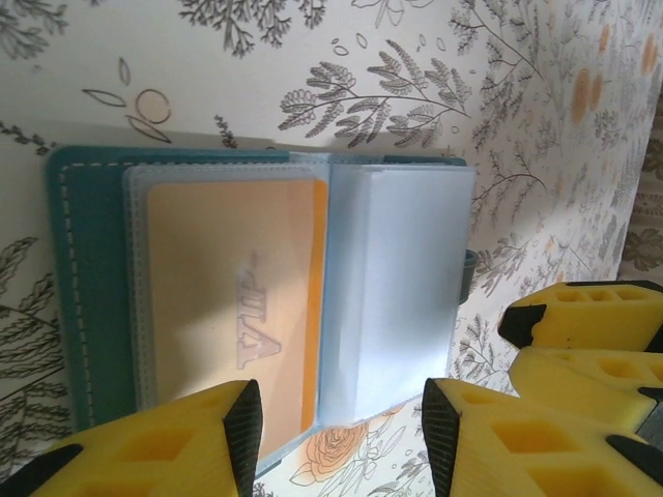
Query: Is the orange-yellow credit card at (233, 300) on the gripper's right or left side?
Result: left
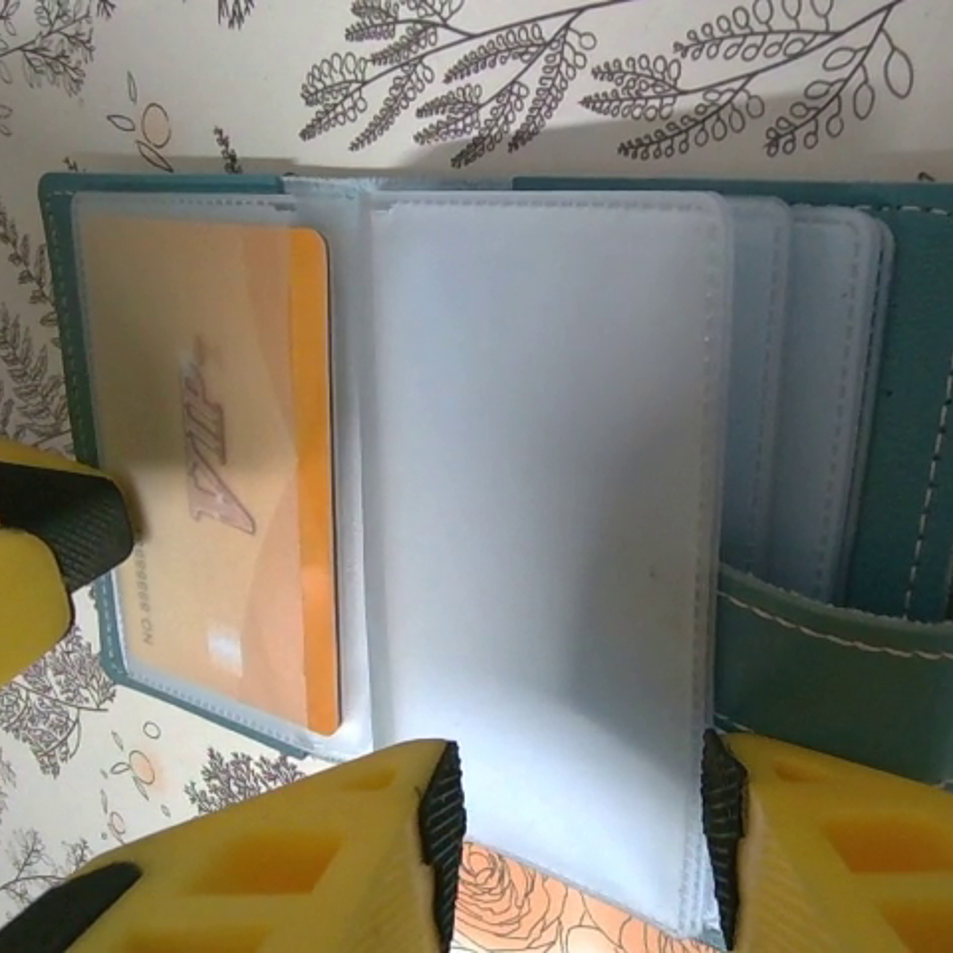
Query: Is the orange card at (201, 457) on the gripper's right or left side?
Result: left
